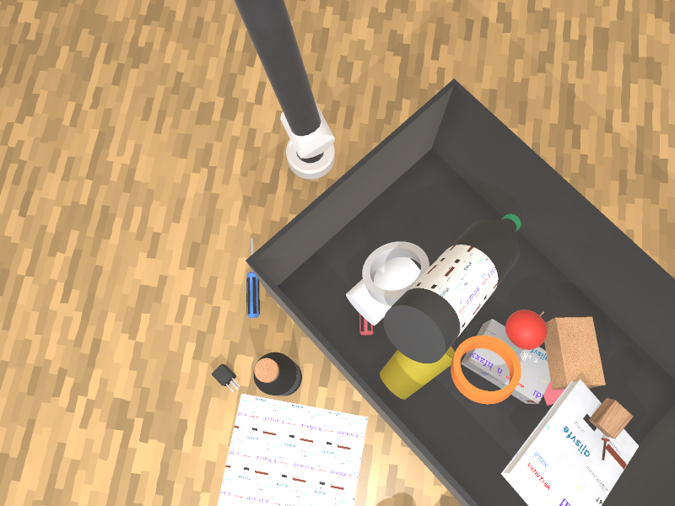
how far away is the box @ (x=499, y=368) from the camera in this shot
88.7 cm.
Say the depth of the spot at (x=170, y=497).
90.8 cm.
From the box @ (x=499, y=368), how far is the block @ (x=611, y=417)?
16.9 cm.
Which one is more in the foreground, the spot at (x=121, y=467) or the block @ (x=611, y=417)?
The block @ (x=611, y=417).
Could you work out the distance between the screwdriver @ (x=252, y=292) and the spot at (x=673, y=47)?
91.5 cm.
